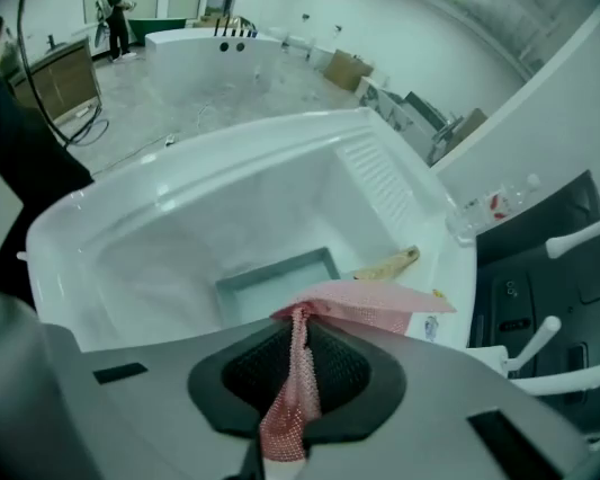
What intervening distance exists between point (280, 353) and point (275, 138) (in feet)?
0.867

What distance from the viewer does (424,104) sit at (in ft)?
3.007

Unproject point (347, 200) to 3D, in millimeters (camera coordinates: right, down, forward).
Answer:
(96, -81, 333)

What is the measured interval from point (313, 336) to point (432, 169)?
57.7 cm

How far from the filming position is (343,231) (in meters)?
0.364

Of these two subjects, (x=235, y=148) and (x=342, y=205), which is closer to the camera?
(x=235, y=148)

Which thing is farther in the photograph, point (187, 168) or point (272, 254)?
point (272, 254)

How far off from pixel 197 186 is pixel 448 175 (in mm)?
588

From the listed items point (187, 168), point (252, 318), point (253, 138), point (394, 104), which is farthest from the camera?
point (394, 104)

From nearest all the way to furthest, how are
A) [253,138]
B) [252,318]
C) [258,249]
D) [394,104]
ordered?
[253,138] < [252,318] < [258,249] < [394,104]

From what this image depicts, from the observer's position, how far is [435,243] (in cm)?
31.5

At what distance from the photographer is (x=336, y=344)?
0.252 ft

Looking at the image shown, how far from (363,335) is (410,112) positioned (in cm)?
131.9

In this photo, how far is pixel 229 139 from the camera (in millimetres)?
206

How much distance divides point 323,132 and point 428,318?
1.188 ft

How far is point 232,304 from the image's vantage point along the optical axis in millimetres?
264

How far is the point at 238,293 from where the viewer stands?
27.5 centimetres

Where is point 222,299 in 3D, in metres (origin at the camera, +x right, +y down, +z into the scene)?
(-0.126, 0.097, 0.258)

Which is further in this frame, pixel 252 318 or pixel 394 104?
pixel 394 104

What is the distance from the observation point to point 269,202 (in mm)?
288

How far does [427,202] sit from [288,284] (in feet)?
1.322

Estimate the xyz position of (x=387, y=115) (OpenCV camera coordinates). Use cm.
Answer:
(40.5, -57.2, 62.0)

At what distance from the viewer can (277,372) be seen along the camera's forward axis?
0.086 meters
